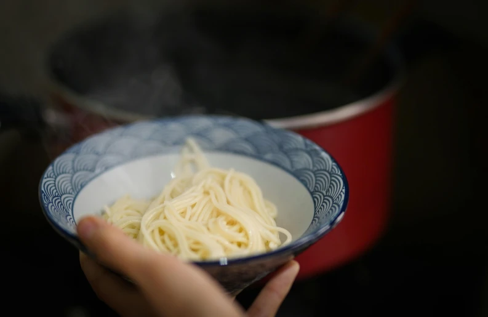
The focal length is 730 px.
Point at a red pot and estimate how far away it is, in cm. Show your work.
Location: (325, 129)
Endpoints: (54, 102), (389, 178)
Size in the image = sqrt((389 - 54)**2 + (178 - 102)**2) = 344 px
Actual size ~ 23.4 cm
Distance = focal length * actual size / size in the image = 730 * 23.4 / 344 = 49.7 cm
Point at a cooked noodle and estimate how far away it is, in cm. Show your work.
Location: (202, 213)
Endpoints: (104, 207), (289, 233)
Size in the image = sqrt((289 - 104)**2 + (233 - 207)**2) = 187 px
Actual size ~ 9.6 cm
Distance = focal length * actual size / size in the image = 730 * 9.6 / 187 = 37.5 cm
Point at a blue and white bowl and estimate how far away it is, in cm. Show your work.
Location: (223, 148)
Endpoints: (46, 170), (346, 192)
Size in the image = sqrt((346 - 46)**2 + (192 - 170)**2) = 301 px
Actual size ~ 16.4 cm
Distance = focal length * actual size / size in the image = 730 * 16.4 / 301 = 39.8 cm
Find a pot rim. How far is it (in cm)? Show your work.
Location: (274, 122)
Endpoints: (50, 95), (397, 90)
Size in the image = sqrt((397 - 50)**2 + (95 - 90)**2) = 347 px
Actual size ~ 22.9 cm
Distance = focal length * actual size / size in the image = 730 * 22.9 / 347 = 48.2 cm
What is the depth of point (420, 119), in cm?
67.7
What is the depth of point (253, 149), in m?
0.411
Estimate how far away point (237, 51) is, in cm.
66.0
